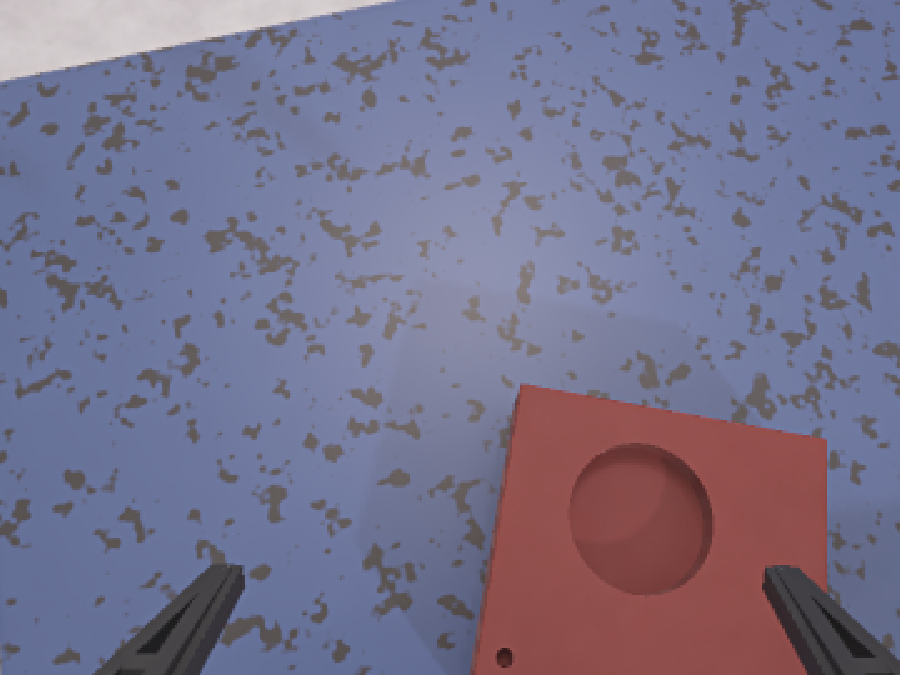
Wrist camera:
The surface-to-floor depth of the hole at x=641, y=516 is 9 mm.
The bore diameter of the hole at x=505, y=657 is 5 mm.
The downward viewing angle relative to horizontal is 72 degrees.
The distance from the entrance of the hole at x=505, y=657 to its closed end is 5 mm.
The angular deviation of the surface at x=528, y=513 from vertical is 90 degrees.
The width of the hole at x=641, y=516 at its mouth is 42 mm.
